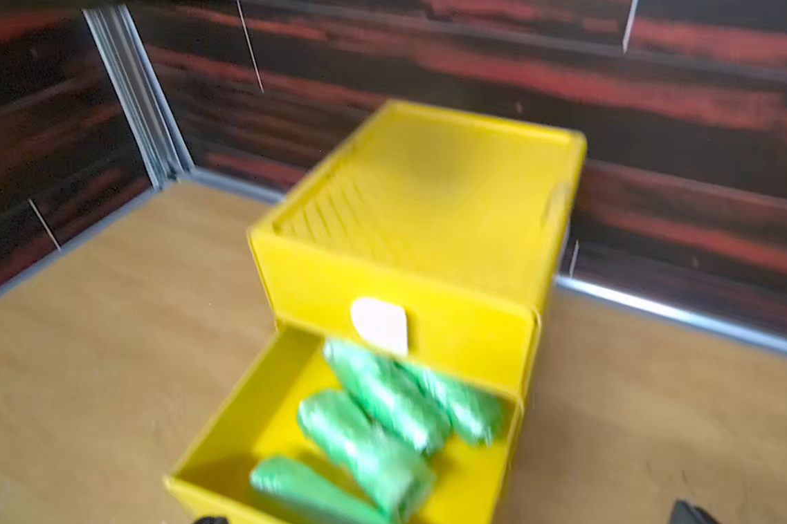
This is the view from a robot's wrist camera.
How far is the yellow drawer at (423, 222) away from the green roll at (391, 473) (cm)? 15.0
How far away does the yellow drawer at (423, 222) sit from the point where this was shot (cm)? 30.1
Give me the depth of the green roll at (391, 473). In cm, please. 29.4
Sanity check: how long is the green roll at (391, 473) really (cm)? 10.5
